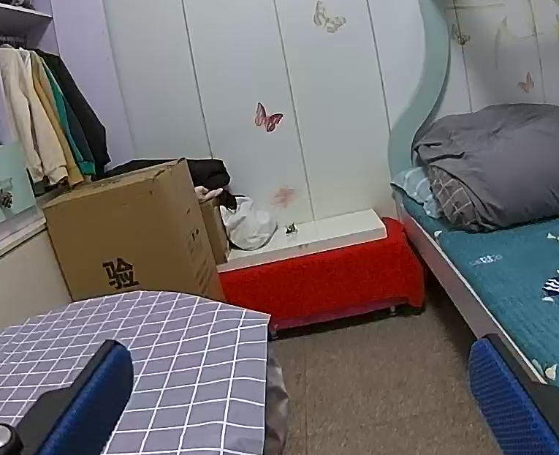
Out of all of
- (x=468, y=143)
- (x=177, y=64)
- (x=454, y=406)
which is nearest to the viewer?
(x=454, y=406)

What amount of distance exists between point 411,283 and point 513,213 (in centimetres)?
55.2

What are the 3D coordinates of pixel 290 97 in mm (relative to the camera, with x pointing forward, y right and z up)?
(1881, 44, 556)

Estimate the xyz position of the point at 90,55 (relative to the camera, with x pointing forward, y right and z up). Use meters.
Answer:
(1.788, -0.850, 0.757)

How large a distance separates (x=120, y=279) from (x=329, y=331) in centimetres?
88.0

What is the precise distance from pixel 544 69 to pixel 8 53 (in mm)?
2306

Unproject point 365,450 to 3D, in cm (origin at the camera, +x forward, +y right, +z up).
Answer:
(113.7, 23.4, -62.7)

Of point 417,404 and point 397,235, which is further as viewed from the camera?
point 397,235

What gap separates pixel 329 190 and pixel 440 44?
2.717 ft

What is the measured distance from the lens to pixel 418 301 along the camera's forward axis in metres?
1.73

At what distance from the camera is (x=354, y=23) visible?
1.79 meters

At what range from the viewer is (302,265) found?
1.72 m

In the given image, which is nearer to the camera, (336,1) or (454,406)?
(454,406)

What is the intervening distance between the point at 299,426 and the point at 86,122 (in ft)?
4.60

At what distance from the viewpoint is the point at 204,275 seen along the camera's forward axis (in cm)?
149.4

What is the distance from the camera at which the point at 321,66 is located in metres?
1.84

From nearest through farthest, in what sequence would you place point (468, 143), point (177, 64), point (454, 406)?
point (454, 406)
point (468, 143)
point (177, 64)

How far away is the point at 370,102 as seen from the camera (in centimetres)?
187.3

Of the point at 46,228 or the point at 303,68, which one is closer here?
the point at 46,228

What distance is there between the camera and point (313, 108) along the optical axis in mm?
1890

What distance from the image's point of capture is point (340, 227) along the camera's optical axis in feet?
6.02

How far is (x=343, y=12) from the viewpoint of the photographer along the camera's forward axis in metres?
1.78

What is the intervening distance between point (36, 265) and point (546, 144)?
67.93 inches
